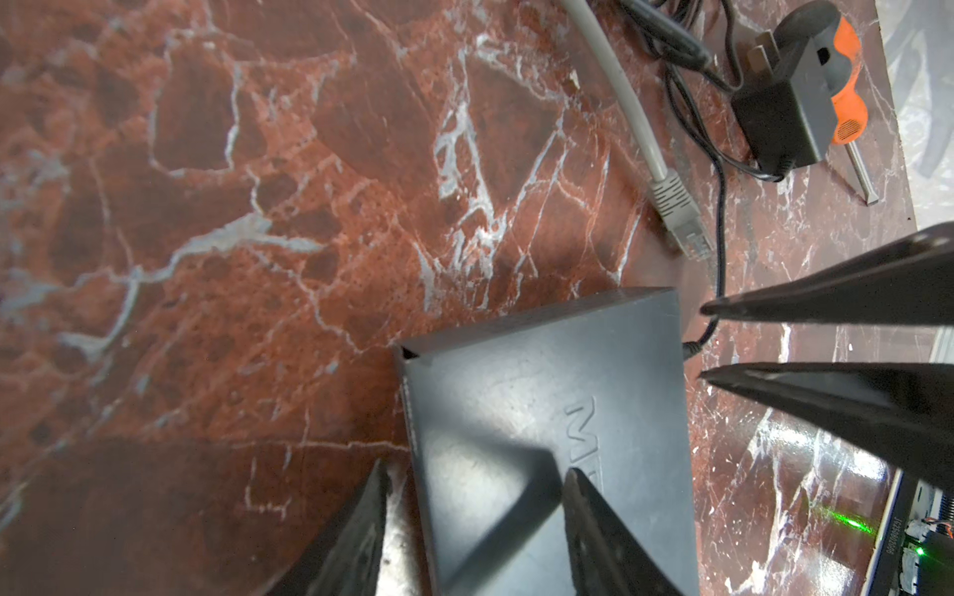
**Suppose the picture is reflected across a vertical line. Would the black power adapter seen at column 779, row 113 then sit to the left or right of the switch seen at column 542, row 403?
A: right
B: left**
B

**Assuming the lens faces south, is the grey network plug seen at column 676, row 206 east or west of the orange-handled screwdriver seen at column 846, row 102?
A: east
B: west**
A

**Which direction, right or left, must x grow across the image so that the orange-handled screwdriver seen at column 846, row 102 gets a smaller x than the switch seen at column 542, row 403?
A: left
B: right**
A

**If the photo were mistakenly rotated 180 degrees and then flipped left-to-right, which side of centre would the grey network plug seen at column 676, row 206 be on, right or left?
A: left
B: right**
B

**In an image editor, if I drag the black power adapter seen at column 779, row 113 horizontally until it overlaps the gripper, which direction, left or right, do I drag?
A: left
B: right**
A

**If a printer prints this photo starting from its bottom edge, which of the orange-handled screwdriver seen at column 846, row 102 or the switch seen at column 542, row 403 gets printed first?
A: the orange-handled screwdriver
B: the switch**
B

